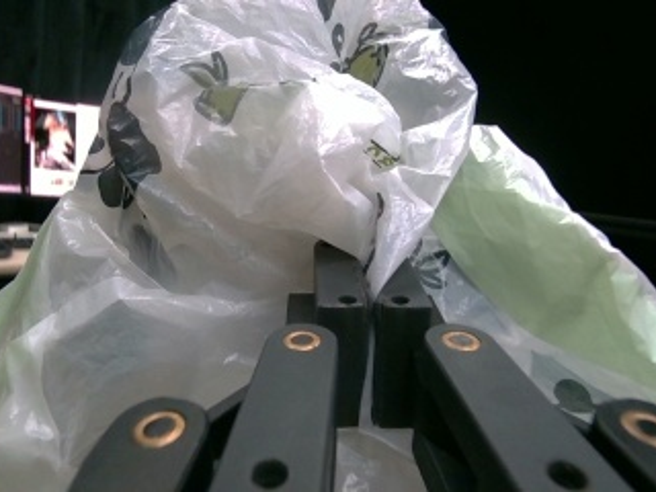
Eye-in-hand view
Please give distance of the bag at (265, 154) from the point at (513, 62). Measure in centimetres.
roughly 118.0 cm

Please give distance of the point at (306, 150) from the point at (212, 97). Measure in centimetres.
roughly 3.6 cm

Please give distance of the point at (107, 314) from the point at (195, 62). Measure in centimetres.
roughly 7.1 cm

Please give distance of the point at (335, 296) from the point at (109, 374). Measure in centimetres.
roughly 6.4 cm

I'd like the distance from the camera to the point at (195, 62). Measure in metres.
roughly 0.120 m

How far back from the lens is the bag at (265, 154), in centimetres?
roughly 10.2 cm

